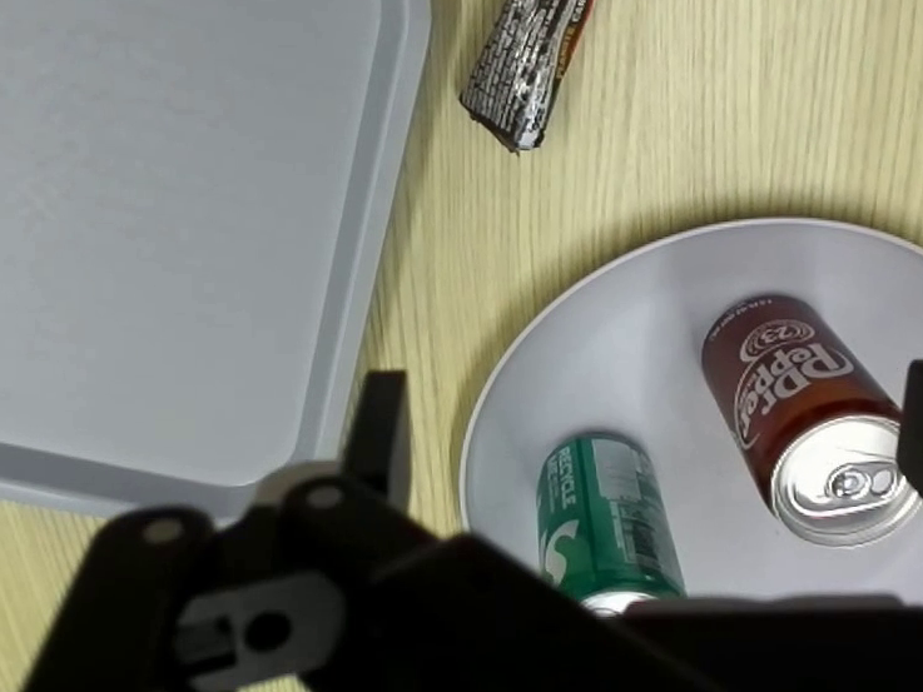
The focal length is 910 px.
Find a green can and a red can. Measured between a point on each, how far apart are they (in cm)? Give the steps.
Green can: pixel (603, 511), depth ≈ 37.1 cm
Red can: pixel (794, 409), depth ≈ 31.5 cm
Difference across the image ≈ 7.6 cm
Depth difference = 37.1 - 31.5 = 5.6 cm
Straight-line distance = √(difference across the image² + depth difference²) = √(7.6² + 5.6²) = 9.4 cm
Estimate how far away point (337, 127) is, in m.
0.365
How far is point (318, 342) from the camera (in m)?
0.405
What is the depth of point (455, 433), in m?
0.431
